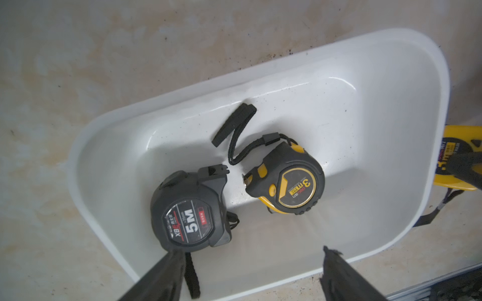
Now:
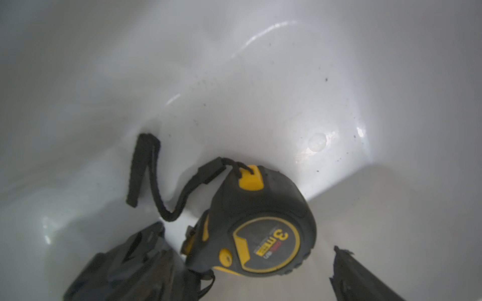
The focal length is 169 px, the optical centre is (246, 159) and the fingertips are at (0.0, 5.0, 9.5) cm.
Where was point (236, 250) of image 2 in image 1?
[279, 187]
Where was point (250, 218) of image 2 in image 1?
[294, 167]
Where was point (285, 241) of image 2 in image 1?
[307, 188]
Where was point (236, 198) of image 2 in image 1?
[289, 154]
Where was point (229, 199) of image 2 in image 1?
[283, 154]
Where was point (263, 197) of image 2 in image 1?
[305, 156]
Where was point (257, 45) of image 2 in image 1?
[320, 81]
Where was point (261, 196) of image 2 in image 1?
[304, 155]
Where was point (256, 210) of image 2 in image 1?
[299, 163]
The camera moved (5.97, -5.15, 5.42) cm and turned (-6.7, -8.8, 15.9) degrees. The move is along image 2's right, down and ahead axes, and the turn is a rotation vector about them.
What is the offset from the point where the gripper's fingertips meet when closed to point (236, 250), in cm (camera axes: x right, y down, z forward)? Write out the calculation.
Match in image 1: (279, 187)
Lens distortion: small
Without the rotation = (279, 187) rotated by (6.7, 8.8, -15.9) degrees = (310, 154)
Disparity in y = 154 - 250 = -96 px
Pixels from centre = 154 - 159 = -5 px
Depth = (focal length * move down - pixels from centre * move ahead) / disparity = (169 * (-5.15) - (-5) * 5.42) / (-96) = (-870.35 - (-27.1)) / (-96) = -843.25 / (-96) = 8.8 cm
Right of the camera: about -0.6 cm
Down from the camera: about 4.4 cm
From the fingertips = (right, down, depth) - fingertips = (-0.6, 4.4, 8.8) - (0.0, 5.0, 9.5) = (-0.6, -0.6, -0.7) cm
Between the fingers? yes
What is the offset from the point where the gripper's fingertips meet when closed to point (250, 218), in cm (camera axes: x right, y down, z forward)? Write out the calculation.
Match in image 1: (294, 167)
Lens distortion: small
Without the rotation = (294, 167) rotated by (6.7, 8.8, -15.9) degrees = (321, 129)
Disparity in y = 129 - 218 = -89 px
Pixels from centre = 129 - 159 = -30 px
Depth = (focal length * move down - pixels from centre * move ahead) / disparity = (169 * (-5.15) - (-30) * 5.42) / (-89) = (-870.35 - (-162.6)) / (-89) = -707.75 / (-89) = 8.0 cm
Right of the camera: about 0.2 cm
Down from the camera: about 2.6 cm
From the fingertips = (right, down, depth) - fingertips = (0.2, 2.6, 8.0) - (0.0, 5.0, 9.5) = (0.2, -2.4, -1.5) cm
Between the fingers? no
